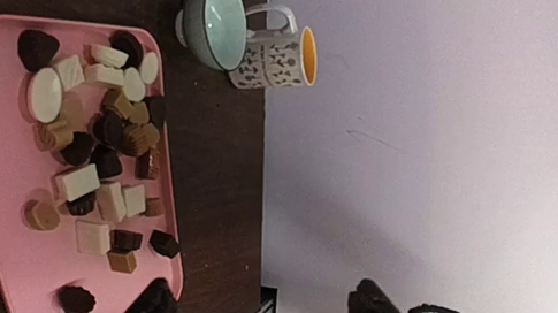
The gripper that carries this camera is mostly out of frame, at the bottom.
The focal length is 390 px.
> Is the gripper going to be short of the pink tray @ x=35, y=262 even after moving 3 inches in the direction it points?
yes
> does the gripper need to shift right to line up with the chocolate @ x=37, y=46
no
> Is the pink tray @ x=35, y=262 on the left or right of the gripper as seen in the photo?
For the pink tray @ x=35, y=262, it's left.
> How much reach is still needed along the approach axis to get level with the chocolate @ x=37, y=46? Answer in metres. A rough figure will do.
Close to 0.17 metres.
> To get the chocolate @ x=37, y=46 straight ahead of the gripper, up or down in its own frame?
In the gripper frame, the vertical direction toward the chocolate @ x=37, y=46 is up.
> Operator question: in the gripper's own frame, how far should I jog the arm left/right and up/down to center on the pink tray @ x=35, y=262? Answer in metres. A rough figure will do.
The gripper should go 0.17 metres left and 0.13 metres down.
